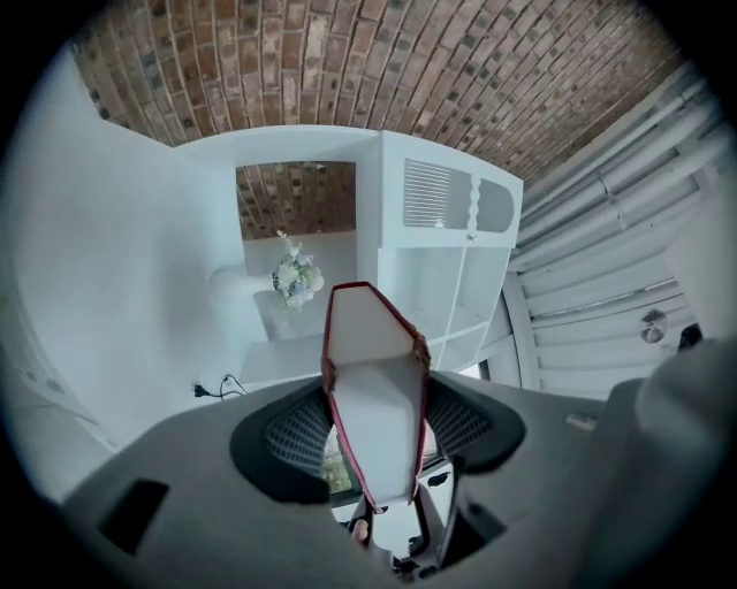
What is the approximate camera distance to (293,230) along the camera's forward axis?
3.390 ft

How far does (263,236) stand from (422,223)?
1027mm

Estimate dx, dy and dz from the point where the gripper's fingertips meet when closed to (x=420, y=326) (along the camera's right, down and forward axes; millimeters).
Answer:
(216, 108, 673)

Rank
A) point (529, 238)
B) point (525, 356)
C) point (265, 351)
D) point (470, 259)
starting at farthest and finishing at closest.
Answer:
point (525, 356)
point (529, 238)
point (470, 259)
point (265, 351)

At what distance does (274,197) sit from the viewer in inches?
28.88

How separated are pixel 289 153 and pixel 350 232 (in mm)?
804

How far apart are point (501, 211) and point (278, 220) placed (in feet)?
3.649

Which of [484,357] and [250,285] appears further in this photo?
[484,357]

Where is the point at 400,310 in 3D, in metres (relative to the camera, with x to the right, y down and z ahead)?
(0.141, 0.095, 0.879)

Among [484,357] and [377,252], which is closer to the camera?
[377,252]

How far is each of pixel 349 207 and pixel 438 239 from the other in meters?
0.652

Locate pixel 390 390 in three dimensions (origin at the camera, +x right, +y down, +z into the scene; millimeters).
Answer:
(11, 59, 95)

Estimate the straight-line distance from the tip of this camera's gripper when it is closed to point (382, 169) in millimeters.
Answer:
437

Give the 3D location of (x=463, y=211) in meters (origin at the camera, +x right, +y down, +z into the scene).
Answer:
(0.290, -0.258, 0.492)

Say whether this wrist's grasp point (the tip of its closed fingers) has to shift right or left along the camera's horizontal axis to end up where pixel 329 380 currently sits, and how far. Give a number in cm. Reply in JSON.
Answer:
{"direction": "left", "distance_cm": 3.2}

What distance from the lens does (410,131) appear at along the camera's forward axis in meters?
0.534

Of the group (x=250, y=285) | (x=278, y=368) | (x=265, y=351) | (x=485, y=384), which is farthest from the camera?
(x=265, y=351)

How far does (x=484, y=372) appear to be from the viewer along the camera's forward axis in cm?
158.5

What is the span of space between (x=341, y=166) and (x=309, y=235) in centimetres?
57.6

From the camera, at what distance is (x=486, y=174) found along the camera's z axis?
1.515 ft

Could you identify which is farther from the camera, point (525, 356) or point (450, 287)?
point (525, 356)

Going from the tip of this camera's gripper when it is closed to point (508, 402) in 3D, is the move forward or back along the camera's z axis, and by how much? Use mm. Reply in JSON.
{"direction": "back", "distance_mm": 52}

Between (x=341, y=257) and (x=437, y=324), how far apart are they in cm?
76.1

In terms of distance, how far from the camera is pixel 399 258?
0.764m

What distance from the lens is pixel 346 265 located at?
1172mm

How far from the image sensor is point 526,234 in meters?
0.996

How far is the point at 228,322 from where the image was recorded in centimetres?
49.0
